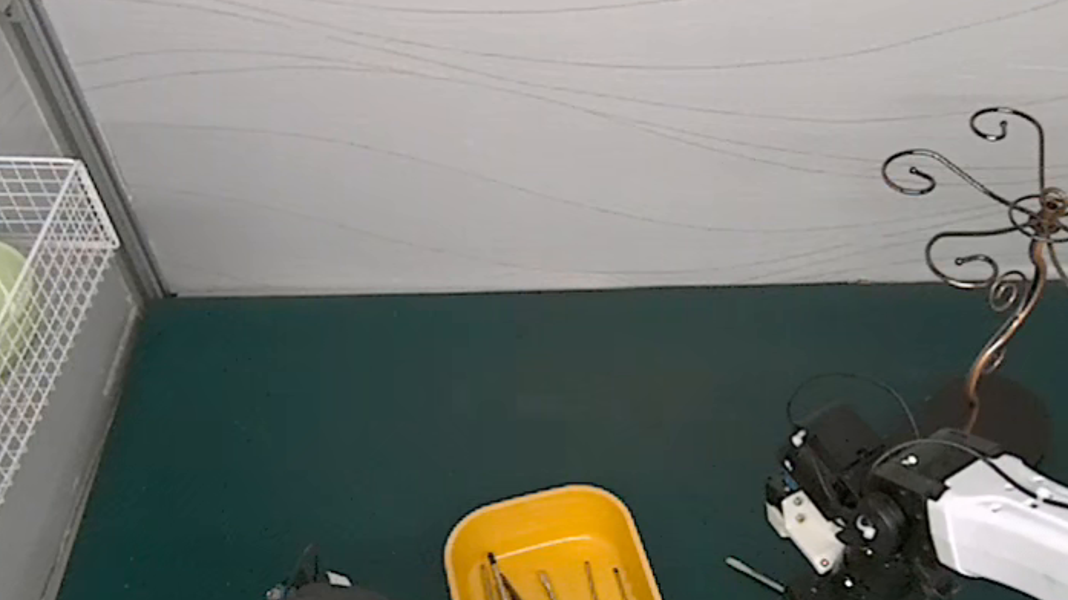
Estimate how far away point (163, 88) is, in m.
1.07
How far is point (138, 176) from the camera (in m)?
1.14
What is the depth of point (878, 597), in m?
0.78
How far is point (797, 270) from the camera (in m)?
1.25
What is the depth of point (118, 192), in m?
1.14
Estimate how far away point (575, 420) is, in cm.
115.2
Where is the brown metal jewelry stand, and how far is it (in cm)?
(995, 265), 78.8 cm
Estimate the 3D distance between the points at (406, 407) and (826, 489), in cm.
54.4
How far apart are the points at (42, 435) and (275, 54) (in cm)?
46.4
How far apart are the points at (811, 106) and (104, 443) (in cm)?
77.5
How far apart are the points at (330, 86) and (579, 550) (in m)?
0.49
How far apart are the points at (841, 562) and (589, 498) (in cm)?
26.6
